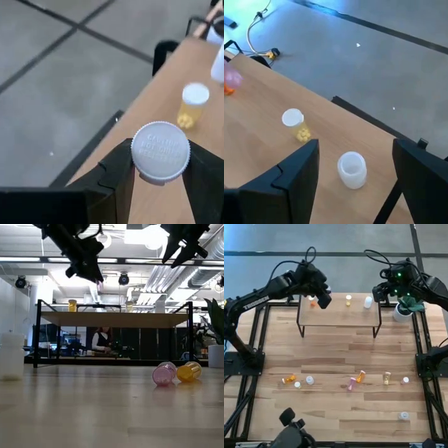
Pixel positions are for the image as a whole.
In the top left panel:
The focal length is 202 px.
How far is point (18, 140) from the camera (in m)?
1.31
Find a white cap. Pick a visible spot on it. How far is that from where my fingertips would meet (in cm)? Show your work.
Where the fingertips would meet: at (161, 148), depth: about 11.0 cm
White cap: at (159, 151), depth: about 8.8 cm
Ahead = object depth - fingertip depth = 8.8 - 11.0 = -2.2 cm
Right of the fingertips: about -0.3 cm
Down from the fingertips: about -0.3 cm
Total distance = sqrt(ahead^2 + right^2 + down^2) = sqrt((-2.2)^2 + (-0.3)^2 + (-0.3)^2) = 2.2 cm
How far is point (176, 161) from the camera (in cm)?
8.7
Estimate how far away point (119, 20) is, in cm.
196.9
